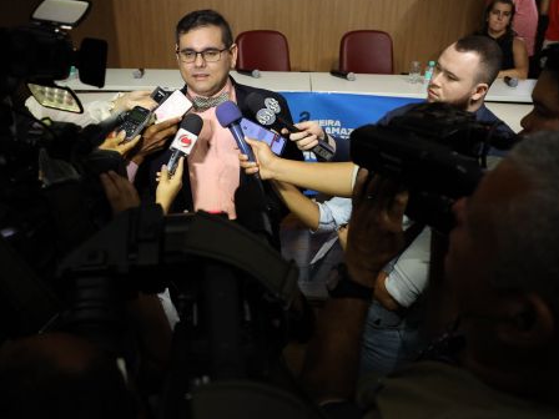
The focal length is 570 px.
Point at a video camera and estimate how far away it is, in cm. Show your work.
Pixel: (429, 156)
Edge pixels: (351, 152), (512, 146)
Size in the image = √((512 − 351)² + (152 − 146)²) = 161 px
Actual size ≈ 26.6 cm
Depth = focal length × actual size ÷ size in the image = 570 × 26.6 ÷ 161 = 94.2 cm
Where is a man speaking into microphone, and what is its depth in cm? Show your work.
Pixel: (215, 139)
Edge pixels: (205, 9), (220, 211)
Size in the image = √((220 − 205)² + (211 − 9)²) = 203 px
Actual size ≈ 67.1 cm
Depth = focal length × actual size ÷ size in the image = 570 × 67.1 ÷ 203 = 188.4 cm
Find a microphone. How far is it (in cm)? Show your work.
Pixel: (275, 116)
Edge pixels: (247, 96), (332, 157)
Size in the image = √((332 − 247)² + (157 − 96)²) = 105 px
Actual size ≈ 29.7 cm
Depth = focal length × actual size ÷ size in the image = 570 × 29.7 ÷ 105 = 161.2 cm
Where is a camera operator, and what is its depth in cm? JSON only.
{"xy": [532, 334], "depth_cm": 67.1}
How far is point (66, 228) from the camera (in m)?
0.858
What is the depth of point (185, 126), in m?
1.598
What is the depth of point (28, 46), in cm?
94.3
